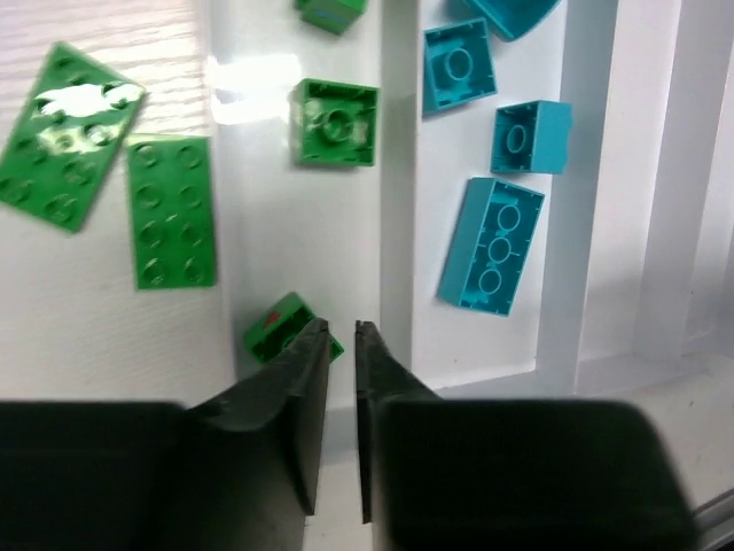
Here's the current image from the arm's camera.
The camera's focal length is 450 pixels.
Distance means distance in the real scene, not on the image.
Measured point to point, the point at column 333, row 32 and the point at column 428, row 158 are 7 centimetres apart.
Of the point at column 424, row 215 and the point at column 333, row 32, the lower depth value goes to the point at column 333, row 32.
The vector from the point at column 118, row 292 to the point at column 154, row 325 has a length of 2 centimetres.
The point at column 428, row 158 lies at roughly 22 centimetres from the camera.
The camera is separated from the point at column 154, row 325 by 20 centimetres.
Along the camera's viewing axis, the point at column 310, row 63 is 19 centimetres out.
